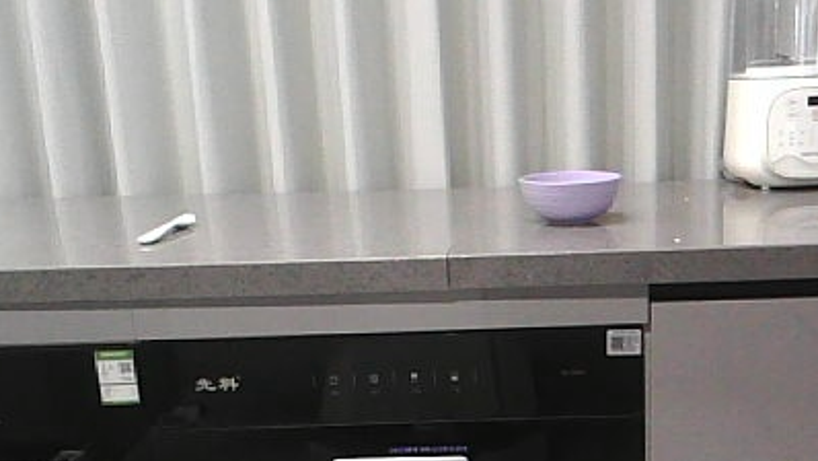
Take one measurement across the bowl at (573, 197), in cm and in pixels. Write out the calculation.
True size ≈ 11.5 cm
Edges: (523, 197), (613, 197)
Apparent size = 613 - 523 = 90 px
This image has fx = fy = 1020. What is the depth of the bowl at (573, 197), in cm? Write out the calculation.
Distance = focal length · true size / apparent size = 1020 · 11.5 / 90 = 130.3 cm
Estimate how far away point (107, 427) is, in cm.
121.2
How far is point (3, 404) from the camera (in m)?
1.205
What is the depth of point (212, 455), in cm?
122.4
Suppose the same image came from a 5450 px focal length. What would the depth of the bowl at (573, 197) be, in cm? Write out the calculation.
Distance = focal length · true size / apparent size = 5450 · 11.5 / 90 = 696.4 cm
